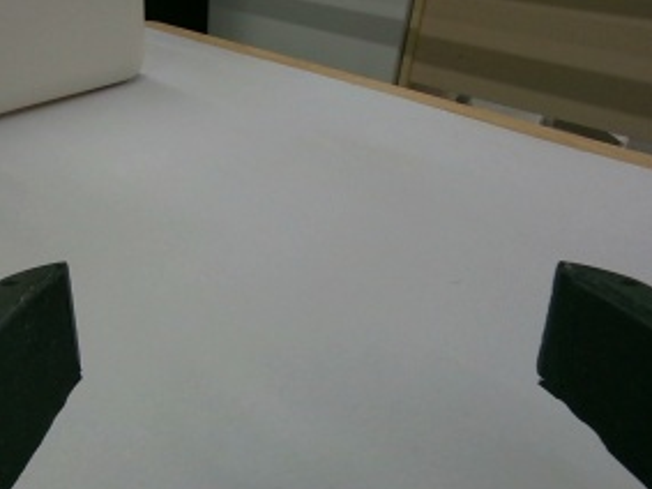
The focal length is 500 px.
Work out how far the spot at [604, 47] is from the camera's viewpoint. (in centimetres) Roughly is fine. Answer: About 127 centimetres.
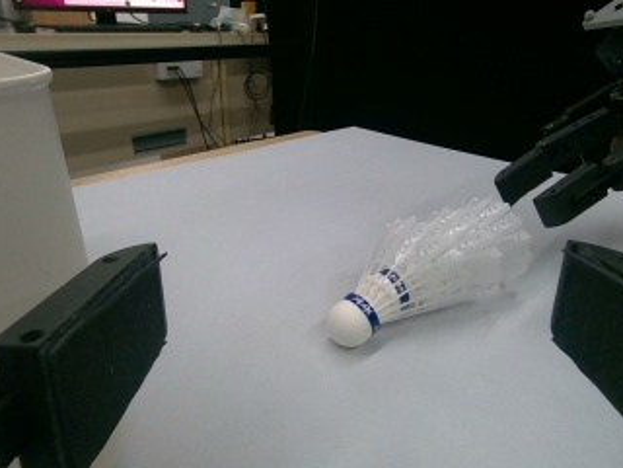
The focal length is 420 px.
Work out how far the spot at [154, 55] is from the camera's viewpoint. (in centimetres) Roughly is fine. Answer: About 116 centimetres.
